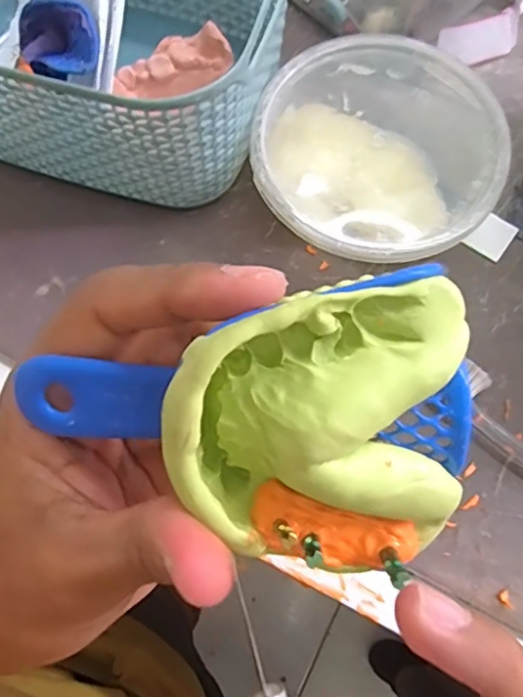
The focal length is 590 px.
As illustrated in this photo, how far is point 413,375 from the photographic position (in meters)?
0.116

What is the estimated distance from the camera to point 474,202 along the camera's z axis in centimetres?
23.2

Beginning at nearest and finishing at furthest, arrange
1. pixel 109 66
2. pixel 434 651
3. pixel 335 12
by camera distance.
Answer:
pixel 434 651 → pixel 109 66 → pixel 335 12

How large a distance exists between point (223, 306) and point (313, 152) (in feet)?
0.494

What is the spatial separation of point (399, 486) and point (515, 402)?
0.153m

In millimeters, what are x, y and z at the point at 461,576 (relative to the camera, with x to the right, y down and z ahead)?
(78, 89, 227)

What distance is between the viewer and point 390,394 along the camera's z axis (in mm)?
115

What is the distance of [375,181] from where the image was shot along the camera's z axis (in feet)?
0.830

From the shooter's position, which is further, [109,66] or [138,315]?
[109,66]

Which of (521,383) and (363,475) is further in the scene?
(521,383)

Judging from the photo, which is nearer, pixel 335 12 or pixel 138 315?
pixel 138 315

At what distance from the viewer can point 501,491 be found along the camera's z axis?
23.8cm

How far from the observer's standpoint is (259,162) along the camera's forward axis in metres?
0.239

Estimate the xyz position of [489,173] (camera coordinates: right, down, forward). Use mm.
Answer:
(92, -71, 236)

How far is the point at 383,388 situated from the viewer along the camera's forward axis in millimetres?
115

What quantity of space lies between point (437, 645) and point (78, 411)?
0.097 metres

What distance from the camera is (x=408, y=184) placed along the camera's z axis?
25.5 cm

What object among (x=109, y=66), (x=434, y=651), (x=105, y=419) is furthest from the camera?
(x=109, y=66)

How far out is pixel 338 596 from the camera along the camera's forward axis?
22.9cm

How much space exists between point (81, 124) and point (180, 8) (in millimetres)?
119

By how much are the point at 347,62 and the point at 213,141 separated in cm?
7.8

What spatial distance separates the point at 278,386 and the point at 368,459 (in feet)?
0.077

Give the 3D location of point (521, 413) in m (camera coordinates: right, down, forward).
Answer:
(0.110, 0.028, 0.247)
